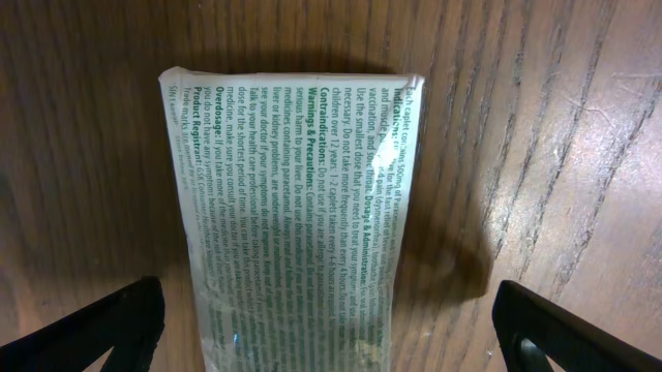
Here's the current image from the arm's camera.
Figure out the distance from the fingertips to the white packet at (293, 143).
Distance is 5.5 centimeters.
